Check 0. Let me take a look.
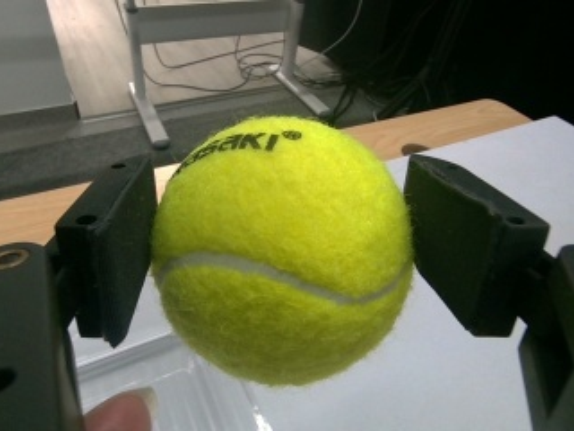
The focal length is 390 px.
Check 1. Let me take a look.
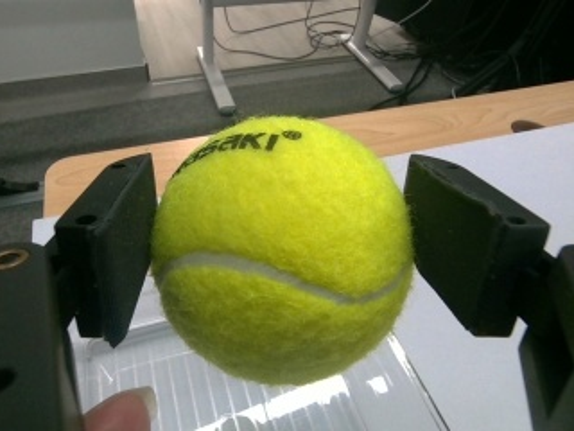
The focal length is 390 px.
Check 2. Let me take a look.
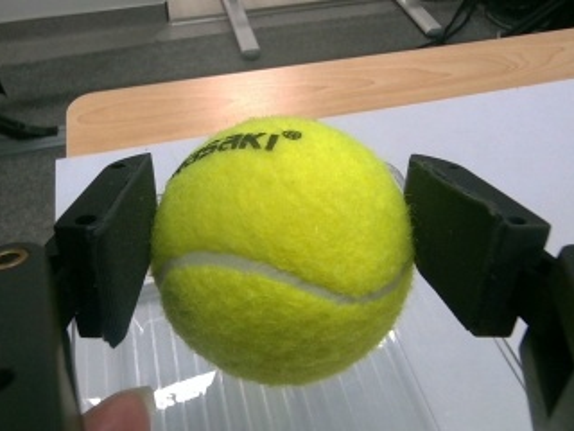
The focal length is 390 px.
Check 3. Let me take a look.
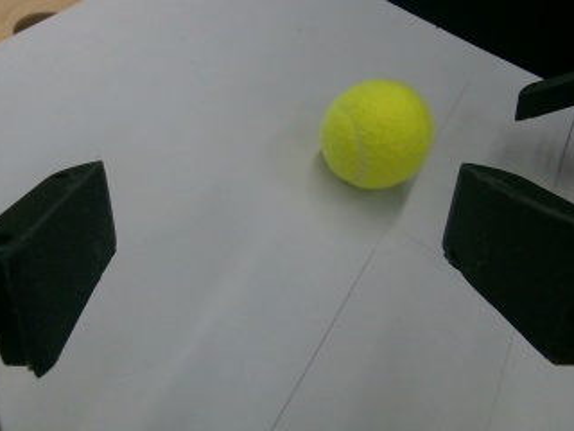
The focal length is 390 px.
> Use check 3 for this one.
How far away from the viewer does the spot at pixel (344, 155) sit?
9.2 in
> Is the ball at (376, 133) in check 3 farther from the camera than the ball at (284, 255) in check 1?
yes
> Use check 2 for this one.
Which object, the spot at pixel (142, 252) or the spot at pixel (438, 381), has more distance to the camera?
the spot at pixel (438, 381)
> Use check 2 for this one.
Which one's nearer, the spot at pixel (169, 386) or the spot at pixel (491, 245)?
the spot at pixel (491, 245)
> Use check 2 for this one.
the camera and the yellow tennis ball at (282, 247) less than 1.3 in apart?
no
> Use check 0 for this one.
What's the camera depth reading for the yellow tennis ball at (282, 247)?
3.1 in
